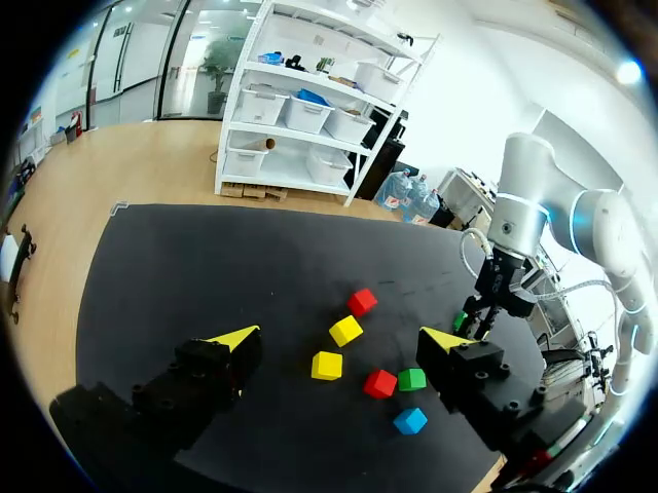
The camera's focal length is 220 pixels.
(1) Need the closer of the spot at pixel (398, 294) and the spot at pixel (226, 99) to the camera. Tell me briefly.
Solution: The nearer one is the spot at pixel (398, 294).
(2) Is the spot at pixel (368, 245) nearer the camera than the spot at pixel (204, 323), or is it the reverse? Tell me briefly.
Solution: The spot at pixel (204, 323) is closer to the camera.
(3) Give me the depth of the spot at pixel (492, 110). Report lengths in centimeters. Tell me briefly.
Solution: The camera is 196.0cm from the spot at pixel (492, 110).
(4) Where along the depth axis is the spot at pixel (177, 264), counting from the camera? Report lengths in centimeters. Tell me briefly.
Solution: The spot at pixel (177, 264) sits about 25.4cm away.
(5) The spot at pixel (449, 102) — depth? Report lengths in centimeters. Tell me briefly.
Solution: 188.2cm or so.
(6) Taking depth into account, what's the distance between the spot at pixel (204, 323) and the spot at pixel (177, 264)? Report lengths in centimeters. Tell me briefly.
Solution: Around 10.2cm, point to point.
